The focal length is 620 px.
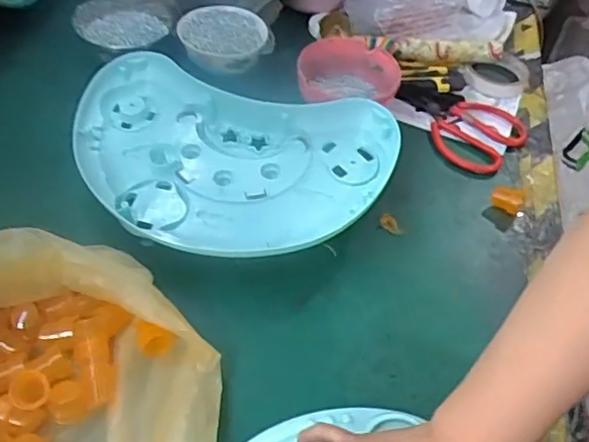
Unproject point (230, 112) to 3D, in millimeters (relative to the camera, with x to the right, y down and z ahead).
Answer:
(-70, -119, 675)

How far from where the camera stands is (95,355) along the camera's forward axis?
0.510 m

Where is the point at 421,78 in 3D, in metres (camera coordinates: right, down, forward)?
(0.164, -0.185, 0.798)

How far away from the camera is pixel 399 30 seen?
0.829 m

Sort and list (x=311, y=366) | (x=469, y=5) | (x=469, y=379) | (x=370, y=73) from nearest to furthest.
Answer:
1. (x=469, y=379)
2. (x=311, y=366)
3. (x=370, y=73)
4. (x=469, y=5)

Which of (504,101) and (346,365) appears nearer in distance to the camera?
(346,365)

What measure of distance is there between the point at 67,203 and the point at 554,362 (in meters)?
0.484

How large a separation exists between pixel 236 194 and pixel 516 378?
1.165 ft

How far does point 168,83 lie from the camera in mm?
679

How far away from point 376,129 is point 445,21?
1.034ft

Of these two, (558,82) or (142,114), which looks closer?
(142,114)

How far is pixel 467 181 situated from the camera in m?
0.719

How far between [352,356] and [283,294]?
0.296 ft

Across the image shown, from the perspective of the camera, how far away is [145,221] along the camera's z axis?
0.607 meters

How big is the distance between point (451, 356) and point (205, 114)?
1.186 ft

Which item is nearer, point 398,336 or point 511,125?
point 398,336

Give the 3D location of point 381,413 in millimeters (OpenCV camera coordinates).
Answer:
(72, 158, 507)

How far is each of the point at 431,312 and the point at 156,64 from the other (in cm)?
39.6

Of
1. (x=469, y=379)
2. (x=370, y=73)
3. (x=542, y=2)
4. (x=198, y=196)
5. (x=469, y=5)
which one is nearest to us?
(x=469, y=379)

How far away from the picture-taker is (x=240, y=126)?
68.4 centimetres

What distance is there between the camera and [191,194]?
2.050ft

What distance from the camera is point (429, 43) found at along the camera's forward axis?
0.824 metres

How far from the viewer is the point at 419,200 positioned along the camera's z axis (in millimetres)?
691
